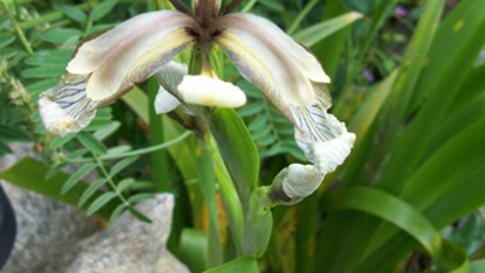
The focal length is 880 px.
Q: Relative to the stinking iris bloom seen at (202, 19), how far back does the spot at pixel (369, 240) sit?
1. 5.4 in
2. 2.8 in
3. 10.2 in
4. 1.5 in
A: 1
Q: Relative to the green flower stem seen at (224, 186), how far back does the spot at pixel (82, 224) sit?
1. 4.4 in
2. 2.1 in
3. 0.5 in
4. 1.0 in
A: 1
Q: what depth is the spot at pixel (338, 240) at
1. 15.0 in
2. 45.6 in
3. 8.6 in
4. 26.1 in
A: 1
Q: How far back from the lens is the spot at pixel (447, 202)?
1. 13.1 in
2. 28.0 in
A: 1
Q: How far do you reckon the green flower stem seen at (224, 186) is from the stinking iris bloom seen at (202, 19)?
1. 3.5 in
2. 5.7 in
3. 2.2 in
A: 3
